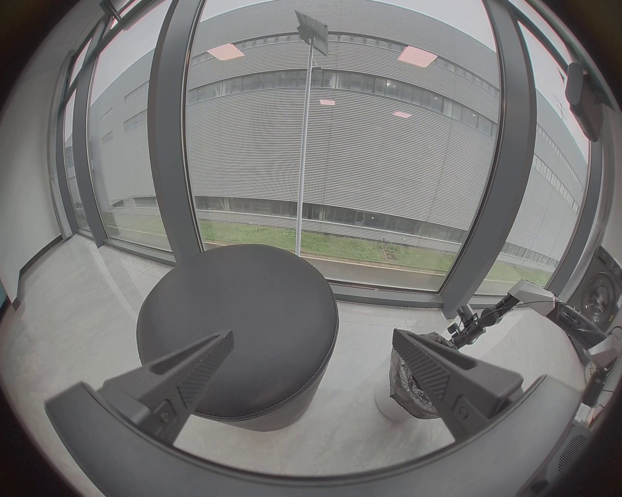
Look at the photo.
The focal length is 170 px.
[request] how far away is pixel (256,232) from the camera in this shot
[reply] 75.4 centimetres
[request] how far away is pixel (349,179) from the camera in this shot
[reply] 59.7 centimetres
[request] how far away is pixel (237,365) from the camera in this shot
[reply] 14.4 centimetres
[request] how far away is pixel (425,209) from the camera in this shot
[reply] 61.2 centimetres
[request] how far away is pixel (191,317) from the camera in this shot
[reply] 17.9 centimetres
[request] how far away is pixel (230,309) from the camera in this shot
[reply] 19.9 centimetres
